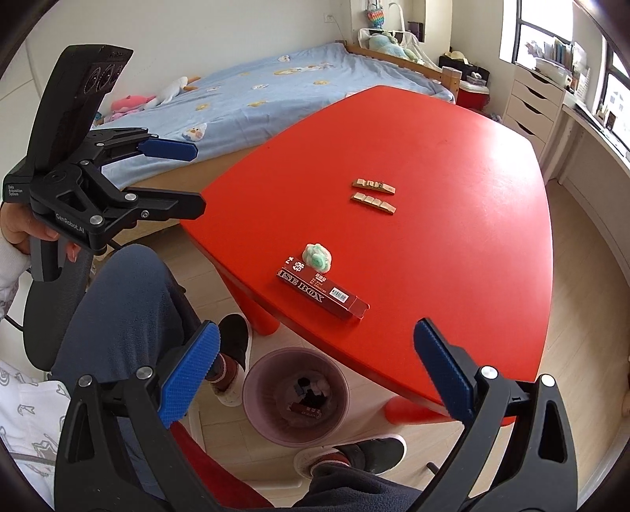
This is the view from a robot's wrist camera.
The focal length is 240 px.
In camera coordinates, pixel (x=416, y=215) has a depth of 11.4 inches.
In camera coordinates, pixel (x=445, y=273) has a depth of 9.4 inches.
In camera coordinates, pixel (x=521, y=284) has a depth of 8.5 inches.
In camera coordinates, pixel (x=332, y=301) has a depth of 8.5 inches.
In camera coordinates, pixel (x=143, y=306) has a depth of 10.0 inches.
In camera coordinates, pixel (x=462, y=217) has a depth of 11.1 inches.
